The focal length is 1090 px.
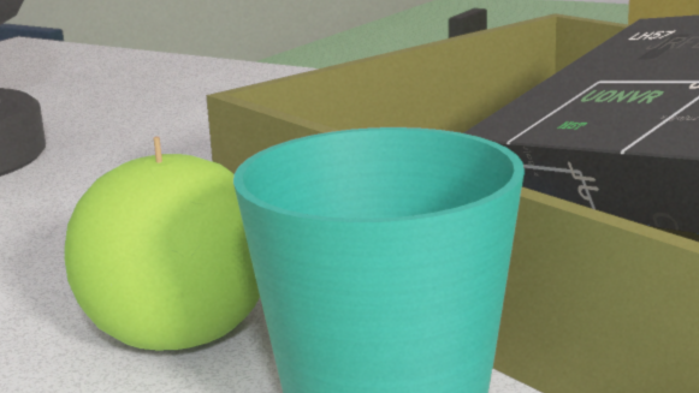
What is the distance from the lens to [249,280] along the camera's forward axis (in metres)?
0.429

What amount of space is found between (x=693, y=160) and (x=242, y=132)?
21.9 cm

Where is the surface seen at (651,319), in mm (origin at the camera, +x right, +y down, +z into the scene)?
(98, 40, 357)

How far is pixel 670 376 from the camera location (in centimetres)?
35.7

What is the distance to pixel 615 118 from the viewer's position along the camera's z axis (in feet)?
1.513

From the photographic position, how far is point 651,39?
0.536m

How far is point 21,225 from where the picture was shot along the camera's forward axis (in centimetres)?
59.5

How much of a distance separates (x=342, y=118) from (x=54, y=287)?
17.9 cm

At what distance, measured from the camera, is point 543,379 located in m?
0.404

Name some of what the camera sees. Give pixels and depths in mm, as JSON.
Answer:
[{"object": "cup", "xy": [383, 295], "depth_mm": 315}]

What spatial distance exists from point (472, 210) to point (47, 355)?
22.1 centimetres

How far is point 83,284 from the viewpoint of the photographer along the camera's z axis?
0.422m

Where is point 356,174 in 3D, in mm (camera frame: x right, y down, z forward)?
(3, -8, 389)

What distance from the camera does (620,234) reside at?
14.11 inches
